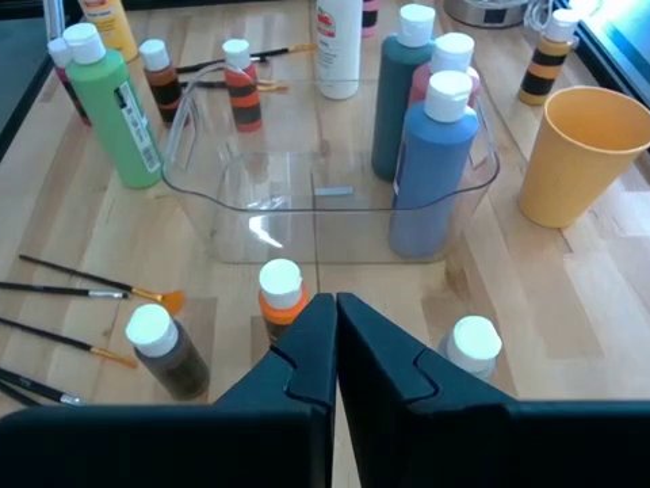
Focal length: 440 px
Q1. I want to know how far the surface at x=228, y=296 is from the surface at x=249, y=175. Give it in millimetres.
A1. About 148 mm.

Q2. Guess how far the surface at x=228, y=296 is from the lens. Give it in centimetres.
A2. Depth: 38.4 cm.

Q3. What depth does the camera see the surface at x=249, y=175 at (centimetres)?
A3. Roughly 47.1 cm from the viewpoint.

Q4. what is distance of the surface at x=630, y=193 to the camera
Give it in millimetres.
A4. Looks like 447 mm.

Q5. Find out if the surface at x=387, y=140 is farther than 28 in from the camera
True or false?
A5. False.

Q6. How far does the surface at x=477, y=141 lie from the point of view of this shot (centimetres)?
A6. Roughly 34.7 cm from the viewpoint.

